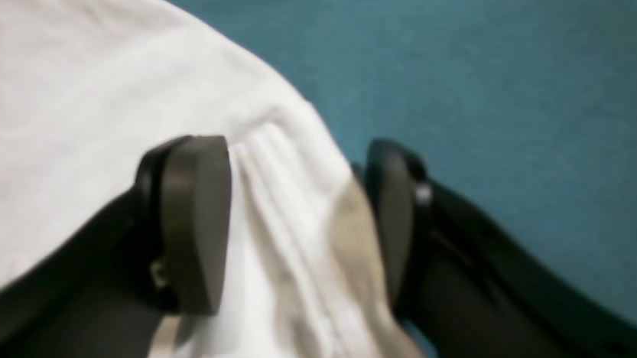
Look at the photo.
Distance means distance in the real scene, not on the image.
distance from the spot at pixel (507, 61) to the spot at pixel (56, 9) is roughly 0.146 metres
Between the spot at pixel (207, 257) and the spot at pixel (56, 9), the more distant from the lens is the spot at pixel (56, 9).
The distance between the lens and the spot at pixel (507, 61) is 0.123 metres.
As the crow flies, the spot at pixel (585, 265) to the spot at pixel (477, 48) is 0.065 metres.
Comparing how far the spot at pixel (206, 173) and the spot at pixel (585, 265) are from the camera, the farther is the spot at pixel (585, 265).
